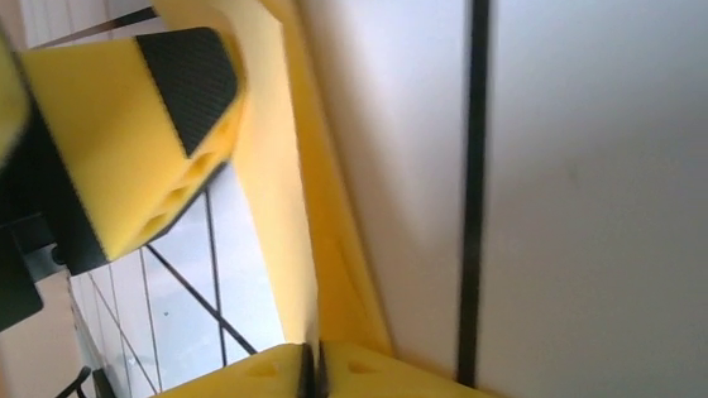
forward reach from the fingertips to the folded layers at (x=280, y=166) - 2.6cm
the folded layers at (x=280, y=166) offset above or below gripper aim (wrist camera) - 2.9cm up
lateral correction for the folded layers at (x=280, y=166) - 0.7cm to the left
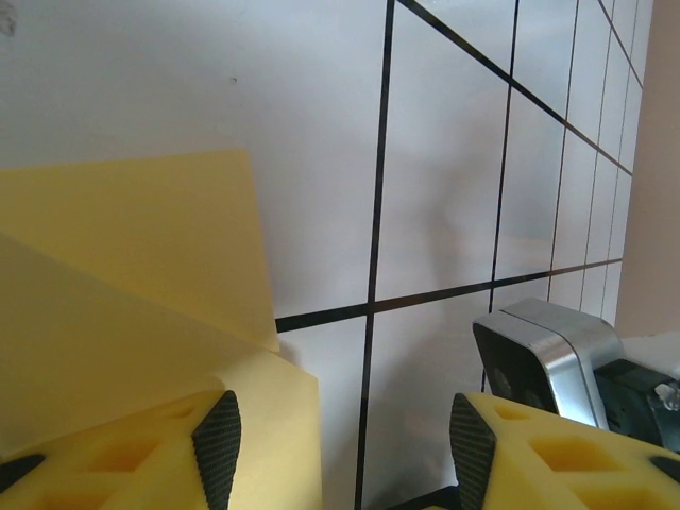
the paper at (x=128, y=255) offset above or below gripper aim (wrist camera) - 3.7cm up
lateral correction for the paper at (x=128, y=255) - 4.1cm to the left
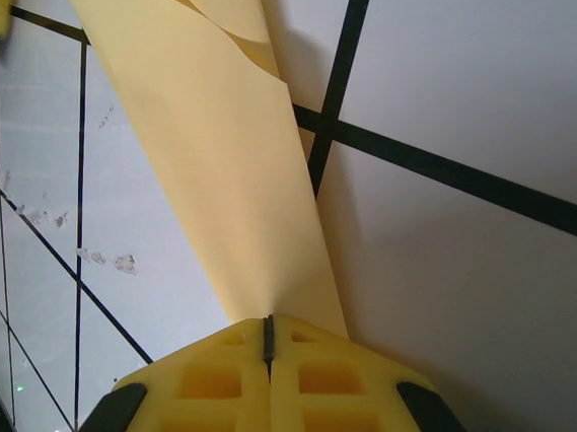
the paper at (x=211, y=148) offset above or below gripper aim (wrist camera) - 3.9cm up
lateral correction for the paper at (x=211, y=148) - 1.4cm to the left
